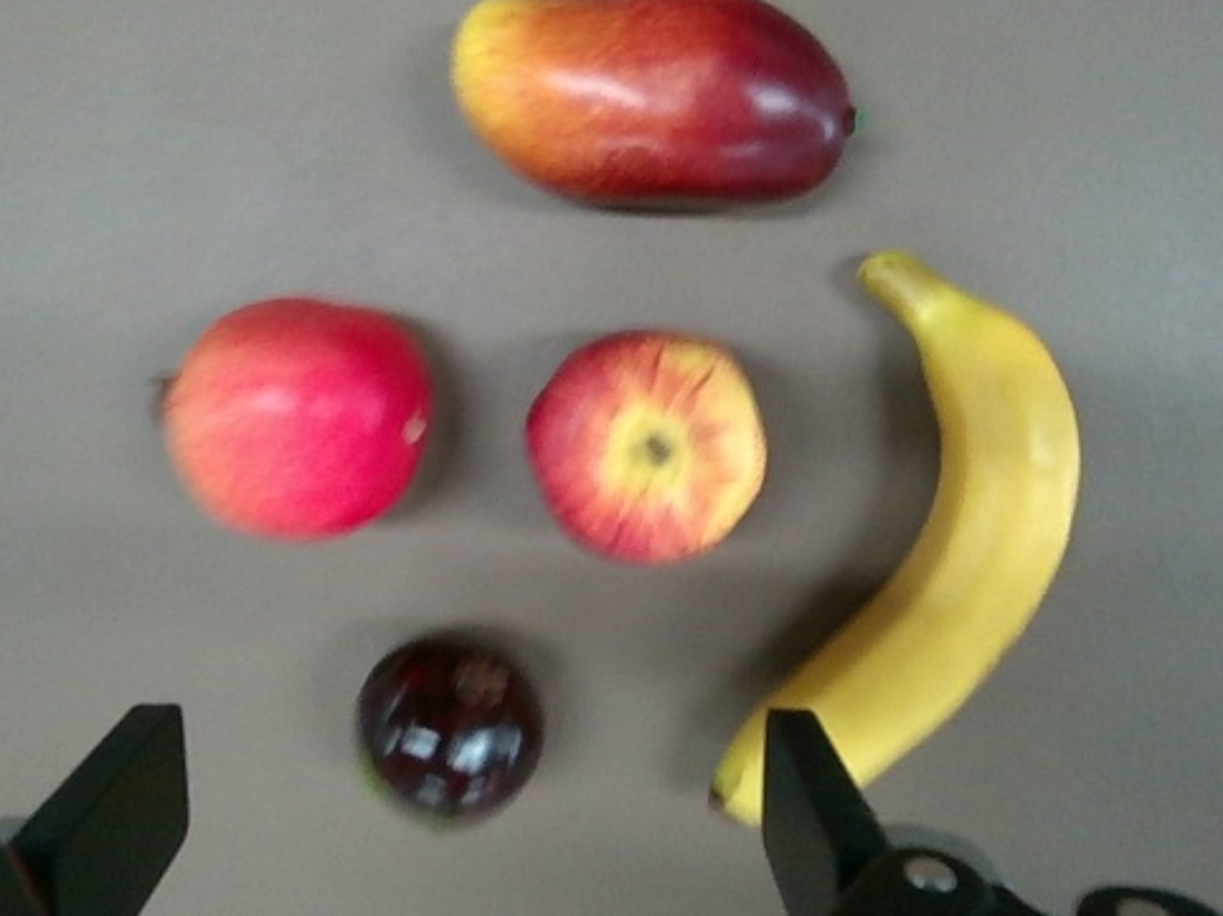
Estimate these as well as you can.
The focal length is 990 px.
1. To protect a centred gripper from the banana, on which side should a bumper pad go, right or left?
right
2. Which way would a fan aimed from the apple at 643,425 at the banana push the air, left or right as seen by the camera?
right
3. Turn this photo 90° to the right: does the dark round fruit at 452,721 end up below or above the apple?
above
